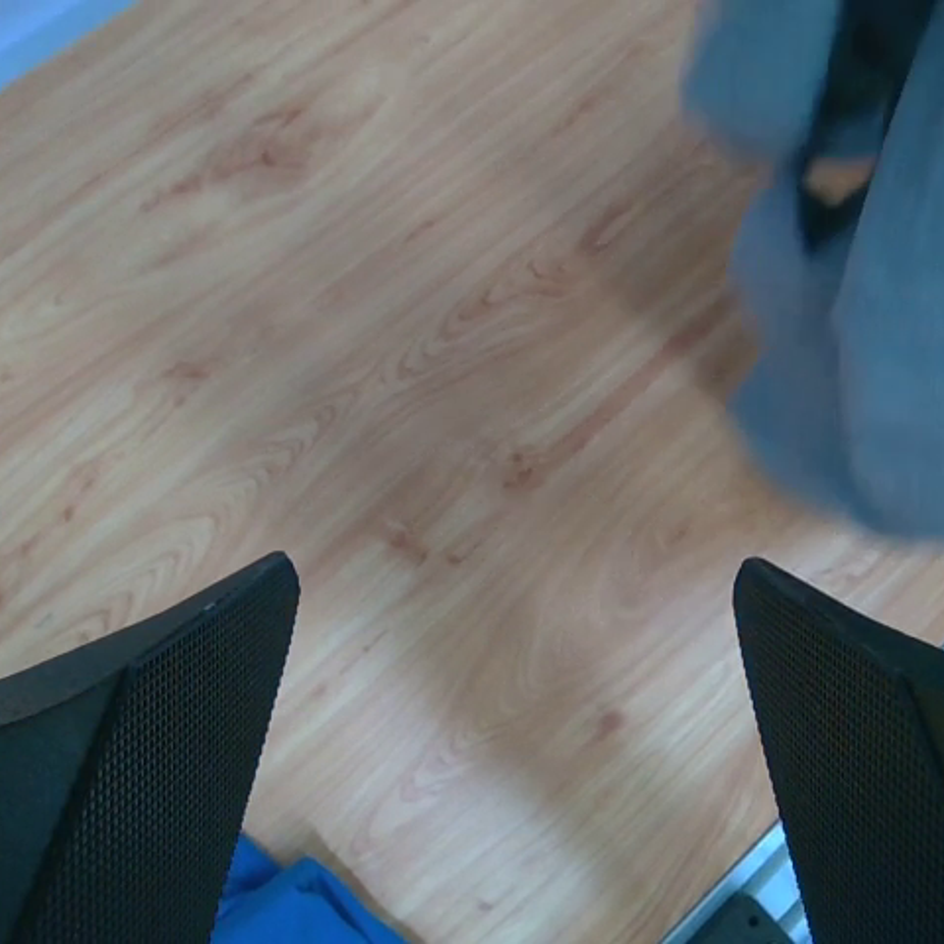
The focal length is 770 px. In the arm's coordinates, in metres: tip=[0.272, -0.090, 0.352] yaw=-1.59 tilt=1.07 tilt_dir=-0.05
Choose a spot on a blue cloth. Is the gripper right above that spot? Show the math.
Blue cloth: at (272, 905)
Going straight down, the gripper lands at: (486, 619)
Error right in the picture: about -0.110 m
Error up in the picture: about -0.150 m
Picture right, in the arm's axes = (cos(yaw), sin(yaw)) = (cos(-1.59), sin(-1.59)) = (-0.019, -1.000)
Picture up, in the arm's axes = (-sin(yaw), cos(yaw)) = (1.000, -0.019)
Move = error right * picture right + error up * picture up = -0.110 * (-0.019, -1.000) + (-0.150) * (1.000, -0.019) = (-0.148, 0.113) m
New position = tip + move = (0.272, -0.090) + (-0.148, 0.113) = (0.124, 0.023) m
Distance to move = sqrt((-0.148)^2 + 0.113^2) = 0.186 m
Lined up (within 0.02 m)? 0.186 >= 0.02, so no
